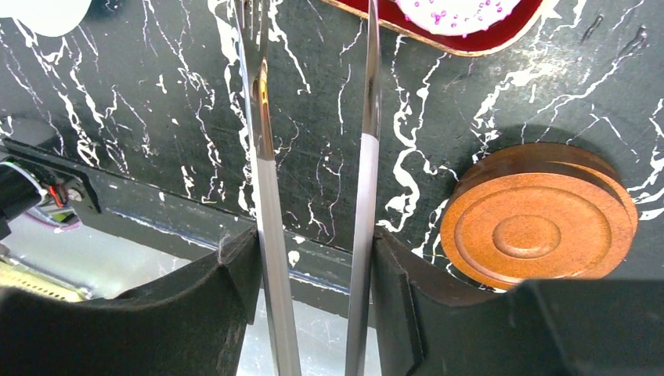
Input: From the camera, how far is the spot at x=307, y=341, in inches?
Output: Approx. 19.5 inches.
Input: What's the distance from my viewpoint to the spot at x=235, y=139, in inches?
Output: Approx. 11.7 inches.
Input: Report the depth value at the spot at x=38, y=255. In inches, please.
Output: Approx. 25.5 inches.
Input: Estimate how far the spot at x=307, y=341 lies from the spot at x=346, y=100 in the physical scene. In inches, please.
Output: Approx. 15.2 inches.
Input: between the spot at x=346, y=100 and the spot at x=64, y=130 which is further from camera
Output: The spot at x=64, y=130.
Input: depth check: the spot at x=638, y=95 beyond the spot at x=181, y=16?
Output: No.
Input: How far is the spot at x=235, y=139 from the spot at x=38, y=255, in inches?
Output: Approx. 24.4 inches.
